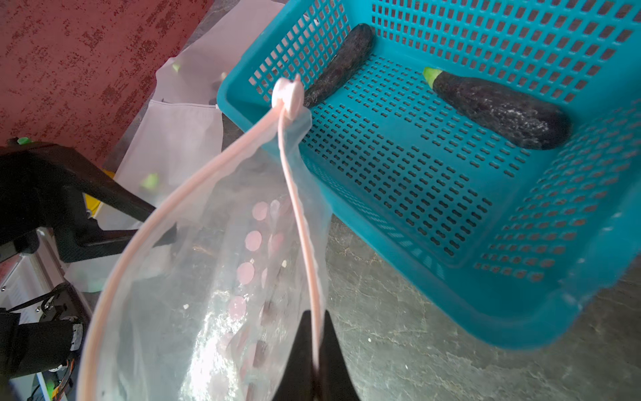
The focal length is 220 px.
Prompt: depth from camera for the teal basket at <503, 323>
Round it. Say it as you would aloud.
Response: twelve centimetres

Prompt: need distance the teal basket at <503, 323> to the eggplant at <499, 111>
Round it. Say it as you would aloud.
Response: nineteen centimetres

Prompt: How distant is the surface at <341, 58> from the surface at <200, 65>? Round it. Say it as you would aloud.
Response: thirty centimetres

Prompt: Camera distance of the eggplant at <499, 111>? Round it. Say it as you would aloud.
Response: twenty-two centimetres

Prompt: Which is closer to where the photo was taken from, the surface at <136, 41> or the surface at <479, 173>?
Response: the surface at <479, 173>

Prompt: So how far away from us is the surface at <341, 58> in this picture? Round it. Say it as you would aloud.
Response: thirty-one centimetres

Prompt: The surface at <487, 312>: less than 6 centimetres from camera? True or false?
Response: false

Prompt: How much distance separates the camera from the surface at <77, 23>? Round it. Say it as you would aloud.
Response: forty-four centimetres

